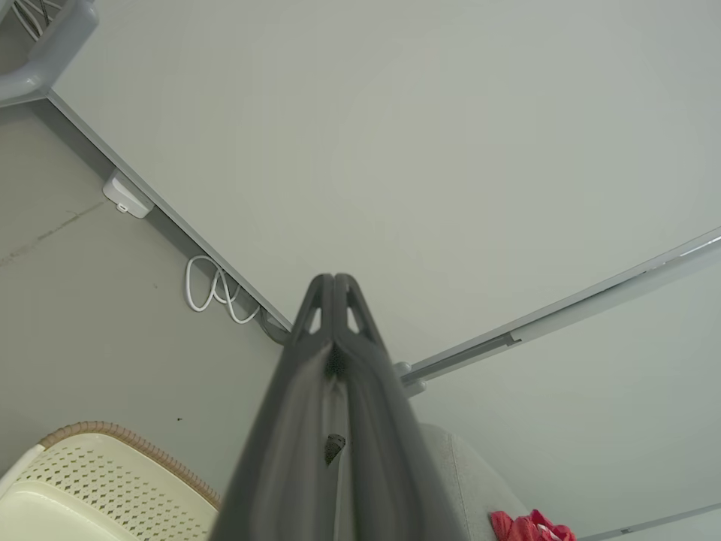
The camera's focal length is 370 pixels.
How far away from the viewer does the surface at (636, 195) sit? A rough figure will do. Roughly 69 cm.
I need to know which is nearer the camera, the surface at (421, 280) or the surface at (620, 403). The surface at (421, 280).
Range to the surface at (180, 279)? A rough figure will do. Roughly 76 cm.
